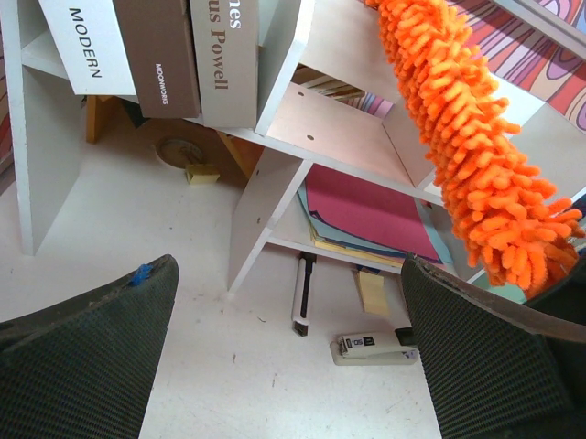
- What depth would a depth sensor at the camera report for the spot at x=366, y=188 in millimeters? No need to be exact. Spell it out.
- five hundred seventy-four millimetres
- Estimate the distance between the camera and the spot at x=361, y=36. (in millimeters) No need to be exact. Spell it out.
- three hundred ninety-nine millimetres
- Work out which of the spot at x=86, y=80 and the spot at x=528, y=325 is closer to the camera.
- the spot at x=528, y=325
- Between the spot at x=81, y=25 and the spot at x=321, y=302, how much farther out is the latter in millimeters? No need to be exact. Spell it out.
- three hundred thirty-nine millimetres
